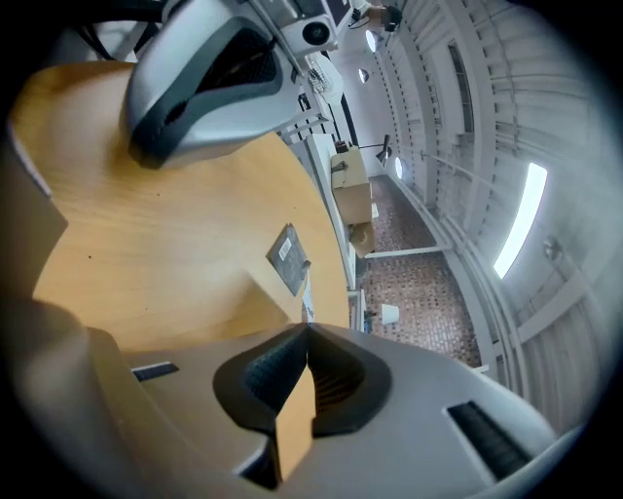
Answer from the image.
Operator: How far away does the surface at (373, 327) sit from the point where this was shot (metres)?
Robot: 1.88 metres
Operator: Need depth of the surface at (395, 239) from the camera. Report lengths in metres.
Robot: 2.97 metres
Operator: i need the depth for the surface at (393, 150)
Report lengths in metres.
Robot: 4.39 metres
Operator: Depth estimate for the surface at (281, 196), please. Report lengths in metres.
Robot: 0.23 metres
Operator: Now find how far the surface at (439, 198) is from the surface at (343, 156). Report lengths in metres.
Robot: 4.06 metres
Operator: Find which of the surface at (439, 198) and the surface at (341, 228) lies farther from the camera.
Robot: The surface at (439, 198)
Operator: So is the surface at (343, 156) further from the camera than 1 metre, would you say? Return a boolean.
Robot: False
